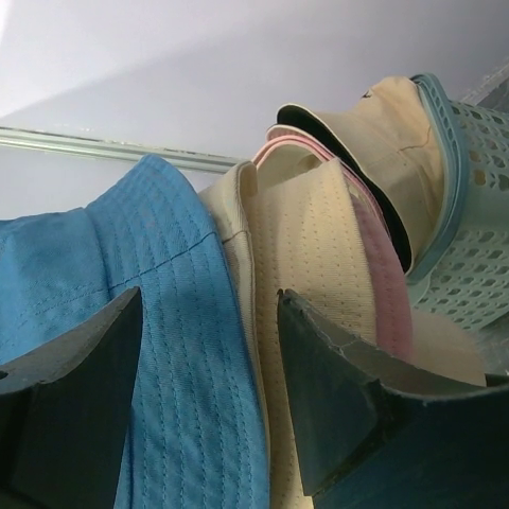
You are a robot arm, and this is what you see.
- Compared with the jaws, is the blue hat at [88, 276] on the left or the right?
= left
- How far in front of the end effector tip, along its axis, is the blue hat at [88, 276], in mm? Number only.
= 20
